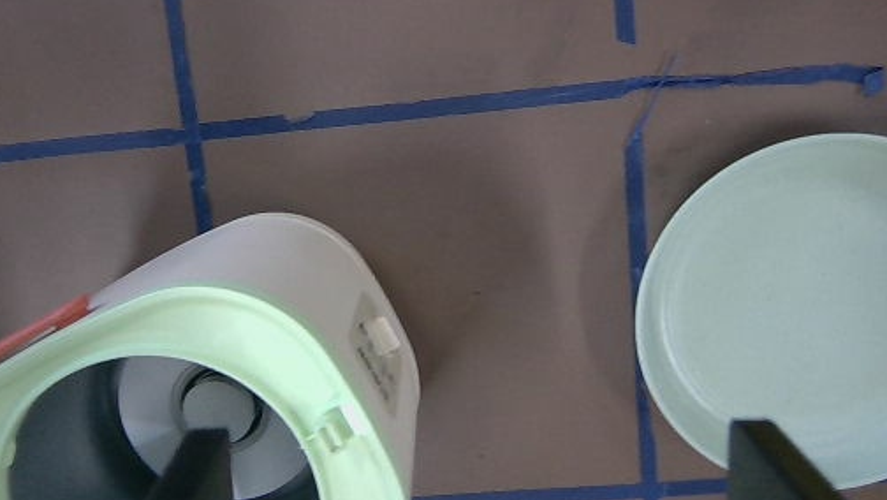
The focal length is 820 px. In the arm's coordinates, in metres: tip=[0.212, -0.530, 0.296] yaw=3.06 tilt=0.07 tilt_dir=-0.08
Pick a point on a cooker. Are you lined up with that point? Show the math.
Cooker: pixel (252, 303)
Going straight down, the gripper lands at: (475, 191)
Offset right in the picture ≈ -0.082 m
Offset up in the picture ≈ -0.014 m
Picture right, in the arm's axes = (cos(yaw), sin(yaw)) = (cos(3.06), sin(3.06)) = (-0.997, 0.082)
Picture up, in the arm's axes = (-sin(yaw), cos(yaw)) = (-0.082, -0.997)
Move = offset right × picture right + offset up × picture up = -0.082 × (-0.997, 0.082) + (-0.014) × (-0.082, -0.997) = (0.083, 0.007) m
Target = tip + move = (0.212, -0.530) + (0.083, 0.007) = (0.295, -0.523) m
Length of the move = √(0.083² + 0.007²) = 0.083 m
Lined up (within 0.02 m)? 0.083 ≥ 0.02, so no
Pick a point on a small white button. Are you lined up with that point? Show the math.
Small white button: pixel (373, 337)
Going straight down, the gripper lands at: (475, 191)
Offset right in the picture ≈ -0.048 m
Offset up in the picture ≈ -0.053 m
Picture right, in the arm's axes = (cos(yaw), sin(yaw)) = (cos(3.06), sin(3.06)) = (-0.997, 0.082)
Picture up, in the arm's axes = (-sin(yaw), cos(yaw)) = (-0.082, -0.997)
Move = offset right × picture right + offset up × picture up = -0.048 × (-0.997, 0.082) + (-0.053) × (-0.082, -0.997) = (0.052, 0.049) m
Target = tip + move = (0.212, -0.530) + (0.052, 0.049) = (0.264, -0.481) m
Length of the move = √(0.052² + 0.049²) = 0.071 m
Lined up (within 0.02 m)? 0.071 ≥ 0.02, so no
